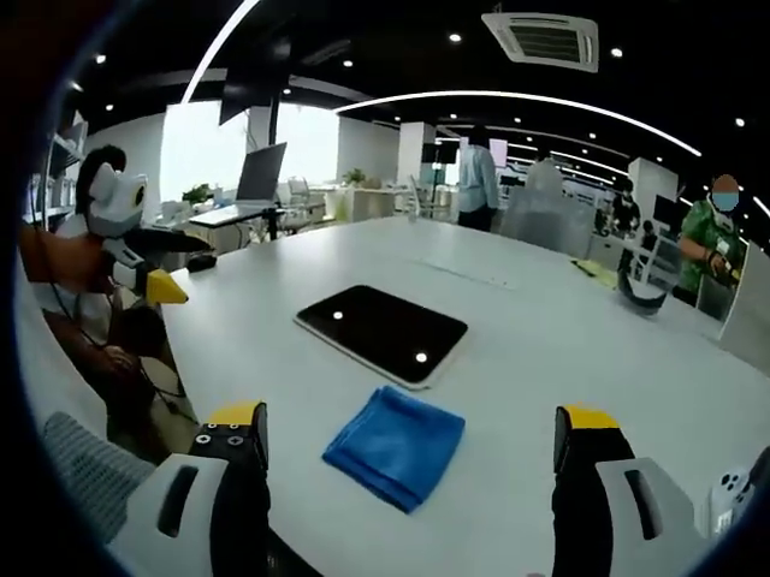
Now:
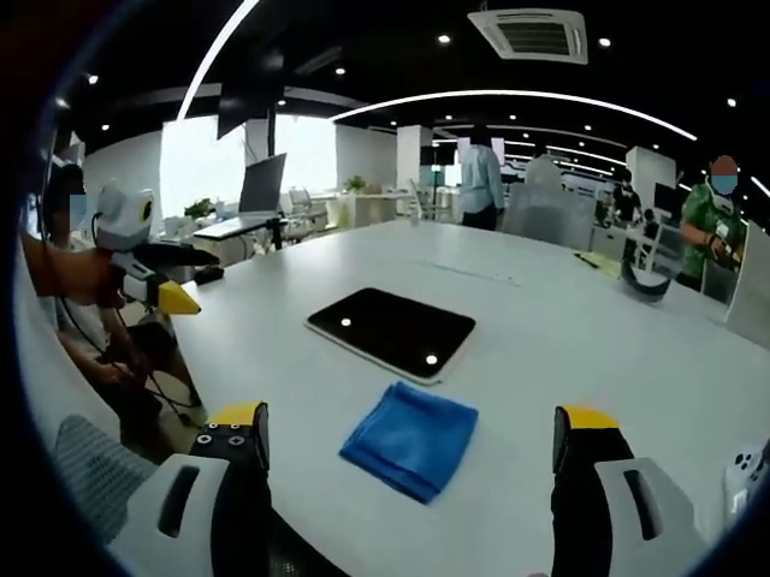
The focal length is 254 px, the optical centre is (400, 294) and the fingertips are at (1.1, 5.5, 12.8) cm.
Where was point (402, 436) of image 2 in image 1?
[387, 443]
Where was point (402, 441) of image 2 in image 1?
[387, 448]
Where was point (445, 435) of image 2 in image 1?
[431, 444]
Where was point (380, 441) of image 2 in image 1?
[364, 448]
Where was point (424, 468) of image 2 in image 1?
[407, 477]
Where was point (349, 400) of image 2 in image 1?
[335, 402]
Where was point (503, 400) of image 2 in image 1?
[494, 405]
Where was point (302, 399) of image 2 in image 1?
[289, 398]
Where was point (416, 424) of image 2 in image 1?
[401, 431]
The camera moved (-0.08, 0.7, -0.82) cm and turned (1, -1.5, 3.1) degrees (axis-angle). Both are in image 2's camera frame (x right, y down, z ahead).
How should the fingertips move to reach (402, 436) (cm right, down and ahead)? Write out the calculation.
In image 1: (387, 443)
Lens distortion: too large to triangulate
Estimated depth ≈ 19.9 cm
Right of the camera ≈ 0.2 cm
Down from the camera ≈ 12.6 cm
Offset = (right, down, depth) - fingertips = (0.2, 12.6, 19.9) - (1.1, 5.5, 12.8) = (-0.9, 7.1, 7.1) cm
Would closing now pinch that exact spot? no
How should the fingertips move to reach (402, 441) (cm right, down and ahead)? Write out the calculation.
In image 1: (387, 448)
Lens distortion: too large to triangulate
Estimated depth ≈ 19.3 cm
Right of the camera ≈ 0.2 cm
Down from the camera ≈ 12.7 cm
Offset = (right, down, depth) - fingertips = (0.2, 12.7, 19.3) - (1.1, 5.5, 12.8) = (-0.9, 7.2, 6.5) cm
Would closing now pinch that exact spot? no
